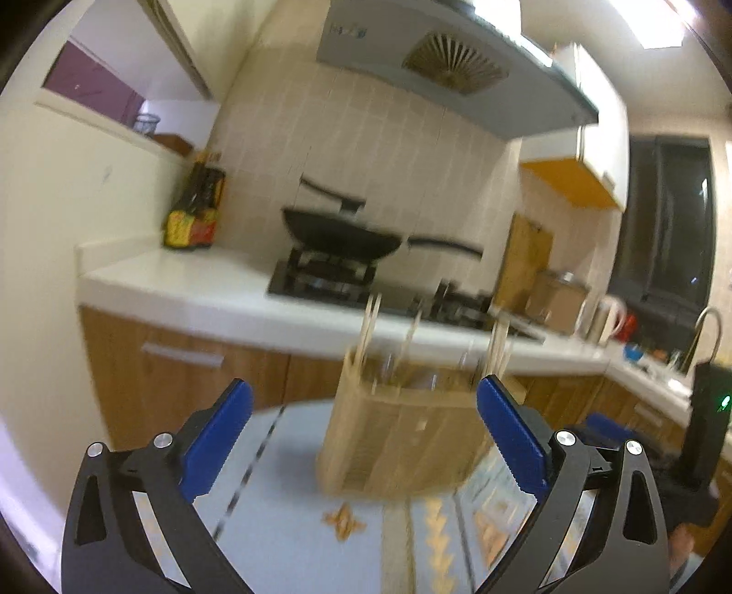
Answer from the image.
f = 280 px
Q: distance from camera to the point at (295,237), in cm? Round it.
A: 63 centimetres
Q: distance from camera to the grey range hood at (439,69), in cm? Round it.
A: 67 centimetres
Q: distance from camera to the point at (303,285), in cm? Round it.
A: 59 centimetres
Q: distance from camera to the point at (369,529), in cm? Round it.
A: 21 centimetres
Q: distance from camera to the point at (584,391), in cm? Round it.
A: 73 centimetres
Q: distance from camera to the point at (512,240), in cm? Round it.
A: 114 centimetres
